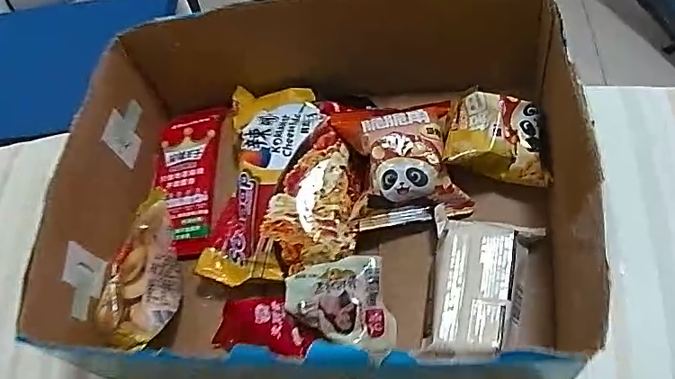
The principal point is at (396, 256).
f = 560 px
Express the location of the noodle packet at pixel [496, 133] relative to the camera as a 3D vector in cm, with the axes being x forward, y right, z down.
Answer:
[36.9, 7.3, -8.9]
